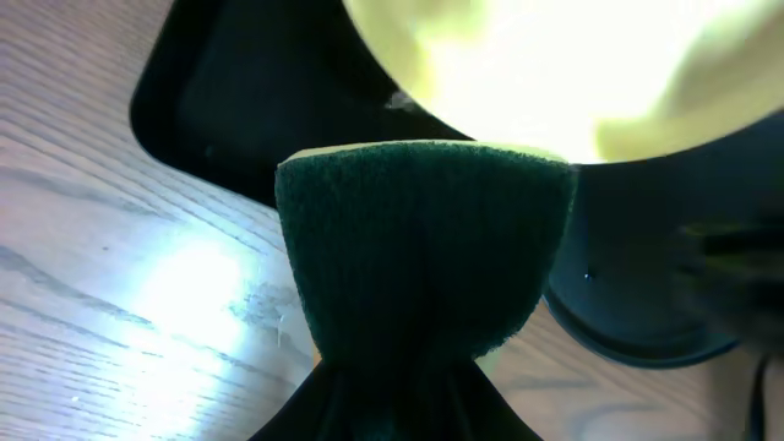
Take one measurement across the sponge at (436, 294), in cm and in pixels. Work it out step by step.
True size ≈ 5.0 cm
Opposite edges: (298, 285), (536, 302)
Size in the image = √((536 - 298)² + (302 - 285)²) = 239 px
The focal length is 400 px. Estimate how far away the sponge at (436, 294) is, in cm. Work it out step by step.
Distance from the camera = focal length × true size / size in the image = 400 × 5.0 / 239 = 8.4 cm
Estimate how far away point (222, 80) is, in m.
0.233
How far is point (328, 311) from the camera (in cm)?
8.0
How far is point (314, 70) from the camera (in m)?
0.246
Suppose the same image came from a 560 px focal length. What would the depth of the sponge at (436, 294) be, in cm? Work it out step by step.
Distance from the camera = focal length × true size / size in the image = 560 × 5.0 / 239 = 11.7 cm
